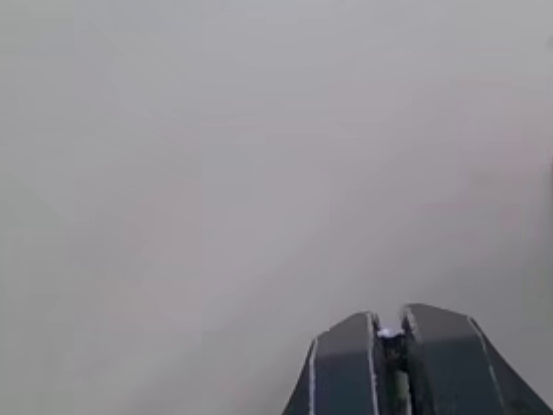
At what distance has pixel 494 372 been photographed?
7.6 centimetres

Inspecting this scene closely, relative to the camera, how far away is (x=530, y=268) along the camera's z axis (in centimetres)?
14.8

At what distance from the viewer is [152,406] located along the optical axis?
135mm

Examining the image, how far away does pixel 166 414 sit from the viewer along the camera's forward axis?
133 mm

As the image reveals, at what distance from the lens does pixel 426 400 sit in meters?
0.074

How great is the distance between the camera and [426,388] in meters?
0.075

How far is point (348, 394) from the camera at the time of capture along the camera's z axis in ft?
0.249

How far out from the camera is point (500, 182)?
166mm

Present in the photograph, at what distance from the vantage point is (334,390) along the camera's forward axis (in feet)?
0.252
